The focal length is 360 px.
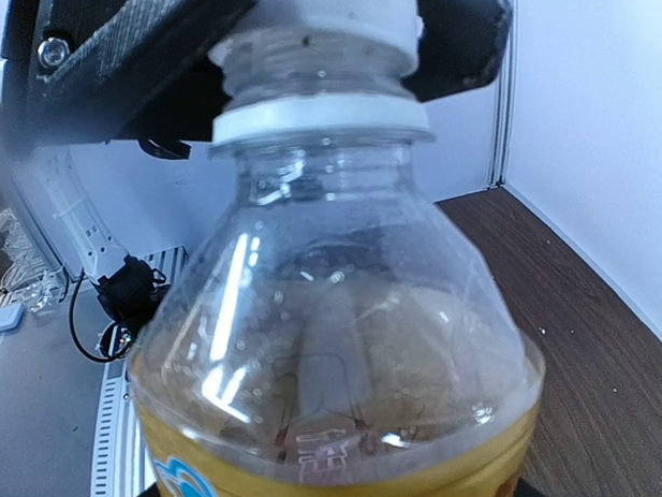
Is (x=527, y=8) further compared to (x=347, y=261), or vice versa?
(x=527, y=8)

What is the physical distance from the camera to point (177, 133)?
0.090 meters

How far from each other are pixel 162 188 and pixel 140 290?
25.4 centimetres

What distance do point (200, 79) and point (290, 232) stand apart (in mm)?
56

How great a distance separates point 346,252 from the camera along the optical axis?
0.205 feet

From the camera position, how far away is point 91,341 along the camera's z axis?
532 millimetres

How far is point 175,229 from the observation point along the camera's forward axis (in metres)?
0.699

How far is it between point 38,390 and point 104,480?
0.799 feet

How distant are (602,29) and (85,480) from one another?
99.0 cm

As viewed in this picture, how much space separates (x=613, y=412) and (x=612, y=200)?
0.339 meters

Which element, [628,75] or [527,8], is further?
[527,8]

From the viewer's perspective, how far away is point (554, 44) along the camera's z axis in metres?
0.492

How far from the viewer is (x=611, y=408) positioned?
334mm

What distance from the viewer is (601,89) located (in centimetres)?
43.1

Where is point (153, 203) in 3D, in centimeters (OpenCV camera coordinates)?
(-34.8, -8.9, 65.5)

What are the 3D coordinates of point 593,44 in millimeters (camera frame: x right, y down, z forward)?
(417, -325, 410)

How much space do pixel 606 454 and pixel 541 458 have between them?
0.292ft

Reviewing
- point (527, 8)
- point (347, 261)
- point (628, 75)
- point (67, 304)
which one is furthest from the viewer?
point (67, 304)

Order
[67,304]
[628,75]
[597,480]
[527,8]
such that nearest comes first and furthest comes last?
[597,480], [628,75], [527,8], [67,304]

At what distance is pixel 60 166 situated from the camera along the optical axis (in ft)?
1.155

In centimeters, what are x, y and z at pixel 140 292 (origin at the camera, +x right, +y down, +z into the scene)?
(-27.1, 6.2, 46.7)

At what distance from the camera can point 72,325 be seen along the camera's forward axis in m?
0.558
